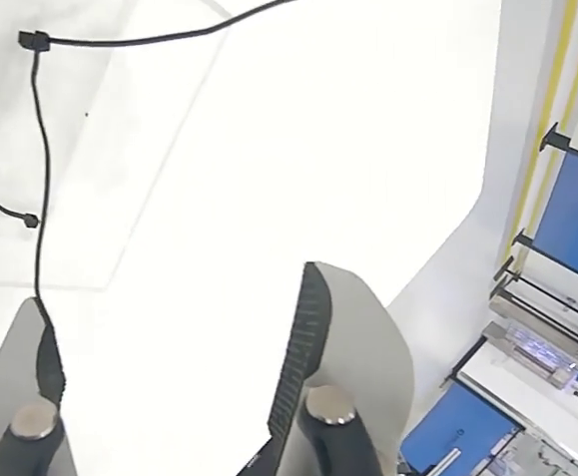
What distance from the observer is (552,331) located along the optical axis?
4771 millimetres

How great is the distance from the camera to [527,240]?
4.082 meters

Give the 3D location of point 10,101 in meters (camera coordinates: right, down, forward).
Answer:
(-0.091, -0.044, 0.147)

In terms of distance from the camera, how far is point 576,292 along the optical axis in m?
4.150

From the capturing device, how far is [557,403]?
16.899ft

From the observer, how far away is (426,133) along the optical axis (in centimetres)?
39.5

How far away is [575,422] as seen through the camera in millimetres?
5038

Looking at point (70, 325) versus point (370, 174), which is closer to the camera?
point (70, 325)

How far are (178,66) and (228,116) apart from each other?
0.041 metres

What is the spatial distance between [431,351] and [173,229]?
4.424 meters

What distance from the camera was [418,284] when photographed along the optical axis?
283.1 centimetres

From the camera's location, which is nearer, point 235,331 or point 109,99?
point 109,99

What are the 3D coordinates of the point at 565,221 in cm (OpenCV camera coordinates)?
(180.2, -7.3, 357.2)

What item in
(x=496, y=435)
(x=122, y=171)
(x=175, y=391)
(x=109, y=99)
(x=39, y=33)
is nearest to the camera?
(x=39, y=33)

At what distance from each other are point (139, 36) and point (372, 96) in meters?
0.172

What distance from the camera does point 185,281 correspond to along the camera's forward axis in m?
0.270

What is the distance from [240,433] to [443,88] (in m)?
0.350

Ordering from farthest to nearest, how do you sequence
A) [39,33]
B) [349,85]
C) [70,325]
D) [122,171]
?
1. [349,85]
2. [70,325]
3. [122,171]
4. [39,33]

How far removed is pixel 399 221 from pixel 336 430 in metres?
0.386

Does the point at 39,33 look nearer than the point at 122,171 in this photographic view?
Yes

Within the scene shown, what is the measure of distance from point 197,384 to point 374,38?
255 mm

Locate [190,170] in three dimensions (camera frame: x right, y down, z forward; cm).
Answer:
(-4.8, -2.9, 22.7)

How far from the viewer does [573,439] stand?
4997mm
